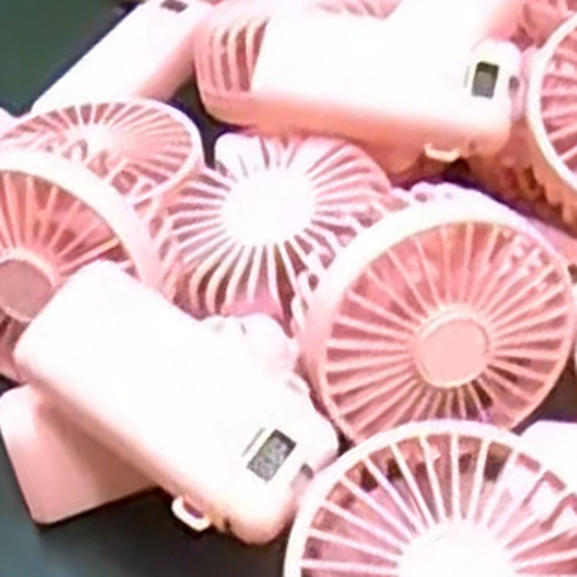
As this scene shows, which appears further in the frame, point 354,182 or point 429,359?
point 354,182

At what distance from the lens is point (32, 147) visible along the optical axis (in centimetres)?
45.8

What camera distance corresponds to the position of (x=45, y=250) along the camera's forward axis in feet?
1.50

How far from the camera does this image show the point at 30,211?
448 millimetres

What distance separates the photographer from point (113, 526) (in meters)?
0.45

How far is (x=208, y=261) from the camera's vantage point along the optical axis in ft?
1.59

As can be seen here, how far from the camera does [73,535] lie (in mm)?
444

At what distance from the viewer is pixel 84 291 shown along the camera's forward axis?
405mm

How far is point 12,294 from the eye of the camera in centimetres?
45.9

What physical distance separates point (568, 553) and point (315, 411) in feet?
0.26

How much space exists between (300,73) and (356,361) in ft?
0.45

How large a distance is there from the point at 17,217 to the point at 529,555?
0.20 m

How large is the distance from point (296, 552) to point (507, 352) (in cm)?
12.1

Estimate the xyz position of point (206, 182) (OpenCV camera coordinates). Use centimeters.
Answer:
(-3.1, -3.9, 50.6)

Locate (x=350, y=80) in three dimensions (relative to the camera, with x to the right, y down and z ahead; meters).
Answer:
(0.024, -0.081, 0.529)

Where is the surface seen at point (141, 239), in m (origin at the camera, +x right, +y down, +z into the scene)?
(-0.050, -0.017, 0.461)

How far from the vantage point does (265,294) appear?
46.7 centimetres

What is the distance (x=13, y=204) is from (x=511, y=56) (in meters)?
0.18

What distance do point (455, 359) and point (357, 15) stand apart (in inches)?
6.17
